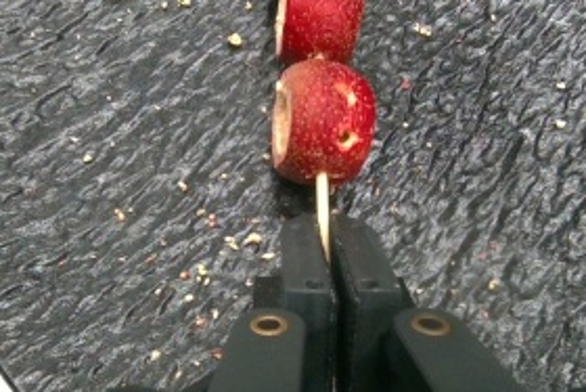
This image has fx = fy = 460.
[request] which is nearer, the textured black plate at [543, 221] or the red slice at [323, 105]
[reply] the red slice
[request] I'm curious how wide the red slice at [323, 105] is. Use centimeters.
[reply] 2.2 centimeters
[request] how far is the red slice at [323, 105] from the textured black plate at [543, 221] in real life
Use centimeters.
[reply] 7.2 centimeters
